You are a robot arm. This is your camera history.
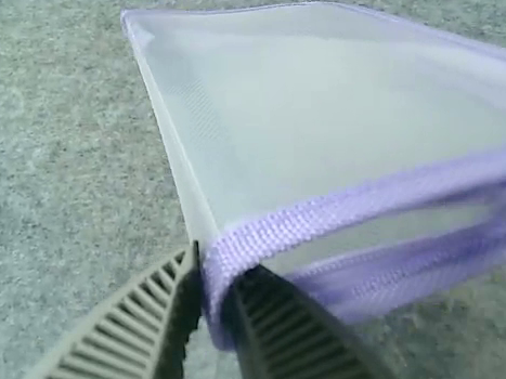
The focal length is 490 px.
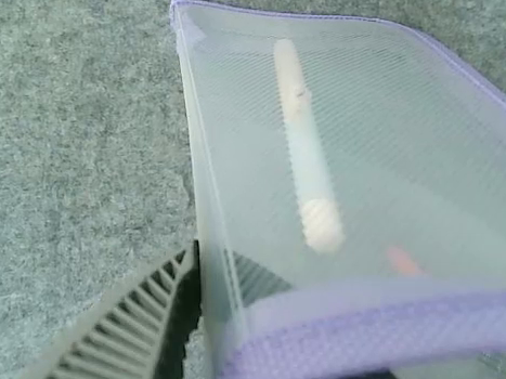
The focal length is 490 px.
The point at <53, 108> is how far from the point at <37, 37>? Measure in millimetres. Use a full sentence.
The point at <53, 108> lies at a distance from the point at <37, 37> of about 39 millimetres.
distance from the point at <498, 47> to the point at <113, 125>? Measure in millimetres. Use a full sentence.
The real-world distance between the point at <498, 47> and the point at <113, 125> is approximately 213 millimetres.
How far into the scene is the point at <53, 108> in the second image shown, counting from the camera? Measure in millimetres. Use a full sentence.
The point at <53, 108> in the second image shown is at a depth of 253 millimetres.
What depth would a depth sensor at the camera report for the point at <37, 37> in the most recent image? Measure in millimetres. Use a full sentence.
The z-distance from the camera to the point at <37, 37> in the most recent image is 253 millimetres.
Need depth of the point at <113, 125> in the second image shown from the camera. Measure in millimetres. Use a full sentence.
The estimated depth of the point at <113, 125> in the second image shown from the camera is 256 millimetres.
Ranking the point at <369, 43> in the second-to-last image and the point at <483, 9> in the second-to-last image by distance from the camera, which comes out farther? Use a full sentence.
Of the point at <369, 43> in the second-to-last image and the point at <483, 9> in the second-to-last image, the one farther from the camera is the point at <483, 9> in the second-to-last image.
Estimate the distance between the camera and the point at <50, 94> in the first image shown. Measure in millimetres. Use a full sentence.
As far as I can tell, the point at <50, 94> in the first image shown is 276 millimetres from the camera.
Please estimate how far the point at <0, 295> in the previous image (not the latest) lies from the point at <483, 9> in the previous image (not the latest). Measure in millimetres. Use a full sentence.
Between the point at <0, 295> in the previous image (not the latest) and the point at <483, 9> in the previous image (not the latest), the distance is 309 millimetres.
